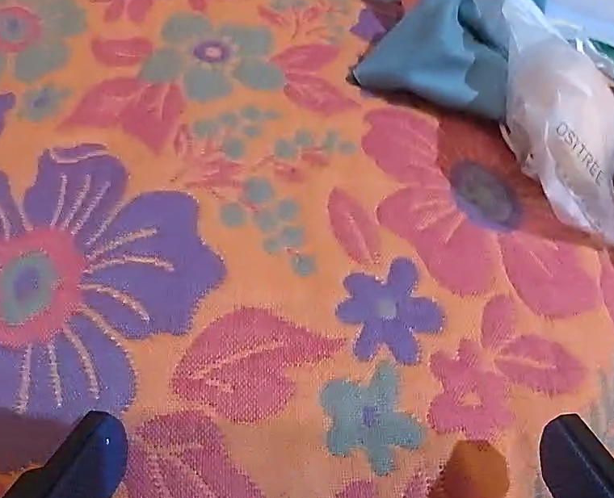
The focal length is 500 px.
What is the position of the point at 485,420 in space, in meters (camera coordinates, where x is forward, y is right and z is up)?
(0.125, 0.049, -0.047)

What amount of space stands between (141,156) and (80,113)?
1.61 inches

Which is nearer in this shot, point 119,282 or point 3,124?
point 119,282

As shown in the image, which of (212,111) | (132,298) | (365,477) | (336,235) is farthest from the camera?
(212,111)

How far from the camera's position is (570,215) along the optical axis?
0.526 feet

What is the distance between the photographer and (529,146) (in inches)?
6.45

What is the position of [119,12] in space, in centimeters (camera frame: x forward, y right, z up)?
(23.2, -10.1, 12.7)

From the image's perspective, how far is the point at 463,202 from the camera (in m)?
0.178

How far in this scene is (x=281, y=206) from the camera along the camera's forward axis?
164mm

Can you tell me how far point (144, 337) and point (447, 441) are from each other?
0.085 meters

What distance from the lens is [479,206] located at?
0.177m

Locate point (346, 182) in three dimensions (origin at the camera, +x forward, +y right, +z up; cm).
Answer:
(17.6, 1.4, 2.4)

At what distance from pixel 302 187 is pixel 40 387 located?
0.346 ft

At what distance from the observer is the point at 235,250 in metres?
0.149

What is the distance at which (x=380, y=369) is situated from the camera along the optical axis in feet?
0.432

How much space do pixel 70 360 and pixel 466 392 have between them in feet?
0.356

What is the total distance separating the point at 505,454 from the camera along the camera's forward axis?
0.119 metres

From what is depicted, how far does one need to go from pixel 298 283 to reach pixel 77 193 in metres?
0.081

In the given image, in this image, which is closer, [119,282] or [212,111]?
[119,282]

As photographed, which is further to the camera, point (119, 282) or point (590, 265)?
point (590, 265)

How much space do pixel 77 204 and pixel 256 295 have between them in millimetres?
68

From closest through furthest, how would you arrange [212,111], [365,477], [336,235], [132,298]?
[365,477] < [132,298] < [336,235] < [212,111]

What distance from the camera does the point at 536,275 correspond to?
16.0 cm
